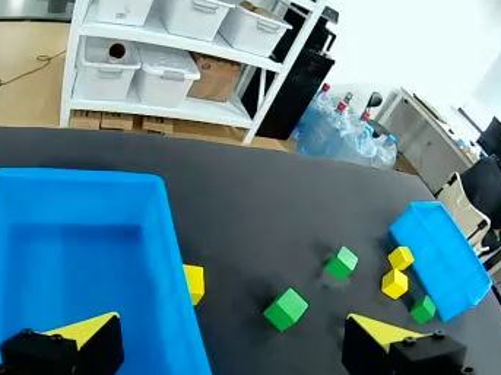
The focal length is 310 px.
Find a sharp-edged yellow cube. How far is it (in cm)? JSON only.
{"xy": [199, 272], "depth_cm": 29.6}
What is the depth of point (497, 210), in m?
1.183
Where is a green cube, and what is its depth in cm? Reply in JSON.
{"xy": [287, 308], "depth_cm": 30.2}
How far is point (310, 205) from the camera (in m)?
0.491
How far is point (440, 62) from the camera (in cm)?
230.9
